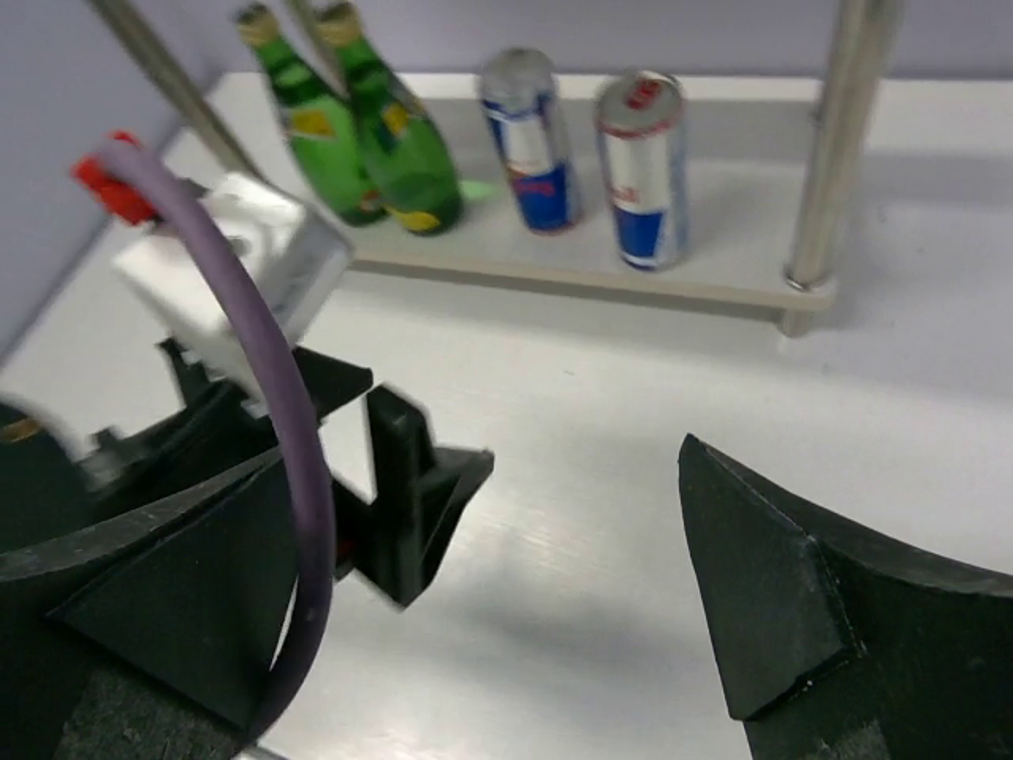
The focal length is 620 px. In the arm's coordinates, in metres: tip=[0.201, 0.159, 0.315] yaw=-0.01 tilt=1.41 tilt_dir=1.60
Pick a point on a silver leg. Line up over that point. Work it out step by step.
Silver leg: pixel (831, 149)
Where the gripper would land: (638, 633)
Error right in the picture: about 0.142 m
Error up in the picture: about 0.211 m
Picture right, in the arm's axes = (cos(yaw), sin(yaw)) = (cos(-0.01), sin(-0.01)) = (1.000, -0.010)
Picture up, in the arm's axes = (-sin(yaw), cos(yaw)) = (0.010, 1.000)
Move = error right * picture right + error up * picture up = 0.142 * (1.000, -0.010) + 0.211 * (0.010, 1.000) = (0.144, 0.210) m
Target = tip + move = (0.201, 0.159) + (0.144, 0.210) = (0.345, 0.369) m
Distance to move = sqrt(0.144^2 + 0.210^2) = 0.255 m
Lined up to begin with (within 0.02 m)? 0.255 >= 0.02, so no
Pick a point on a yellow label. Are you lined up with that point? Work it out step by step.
Yellow label: pixel (307, 122)
Where the gripper would land: (638, 633)
Error right in the picture: about -0.198 m
Error up in the picture: about 0.347 m
Picture right, in the arm's axes = (cos(yaw), sin(yaw)) = (cos(-0.01), sin(-0.01)) = (1.000, -0.010)
Picture up, in the arm's axes = (-sin(yaw), cos(yaw)) = (0.010, 1.000)
Move = error right * picture right + error up * picture up = -0.198 * (1.000, -0.010) + 0.347 * (0.010, 1.000) = (-0.195, 0.349) m
Target = tip + move = (0.201, 0.159) + (-0.195, 0.349) = (0.006, 0.508) m
Distance to move = sqrt((-0.195)^2 + 0.349^2) = 0.400 m
Lined up (within 0.02 m)? 0.400 >= 0.02, so no
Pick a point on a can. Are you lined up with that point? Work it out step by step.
Can: pixel (518, 94)
Where the gripper would land: (638, 633)
Error right in the picture: about -0.027 m
Error up in the picture: about 0.297 m
Picture right, in the arm's axes = (cos(yaw), sin(yaw)) = (cos(-0.01), sin(-0.01)) = (1.000, -0.010)
Picture up, in the arm's axes = (-sin(yaw), cos(yaw)) = (0.010, 1.000)
Move = error right * picture right + error up * picture up = -0.027 * (1.000, -0.010) + 0.297 * (0.010, 1.000) = (-0.024, 0.297) m
Target = tip + move = (0.201, 0.159) + (-0.024, 0.297) = (0.177, 0.456) m
Distance to move = sqrt((-0.024)^2 + 0.297^2) = 0.298 m
Lined up (within 0.02 m)? 0.298 >= 0.02, so no
